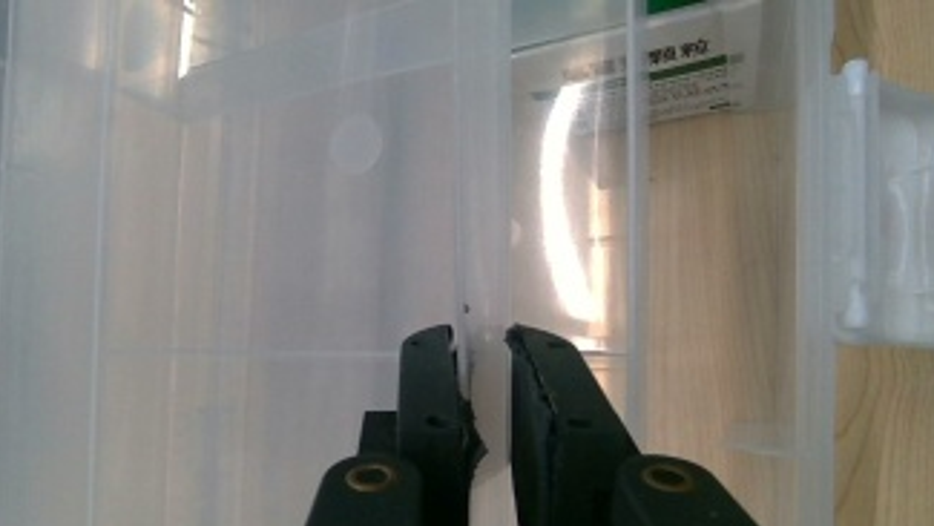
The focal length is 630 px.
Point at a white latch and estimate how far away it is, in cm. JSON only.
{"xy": [875, 133], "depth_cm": 14.0}
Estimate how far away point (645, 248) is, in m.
0.25
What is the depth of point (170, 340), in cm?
24.3
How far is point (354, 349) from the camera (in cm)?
20.3
